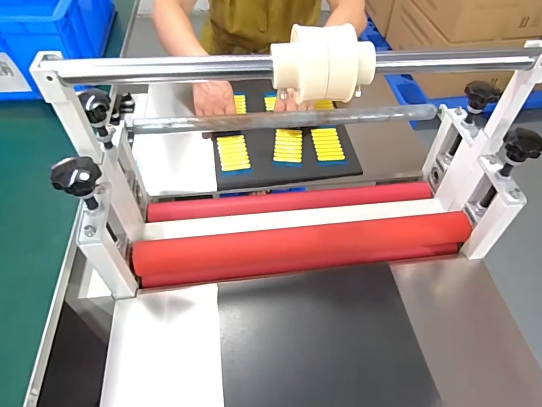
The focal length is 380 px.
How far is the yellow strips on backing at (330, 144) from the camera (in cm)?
74.8
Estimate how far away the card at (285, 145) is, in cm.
73.6
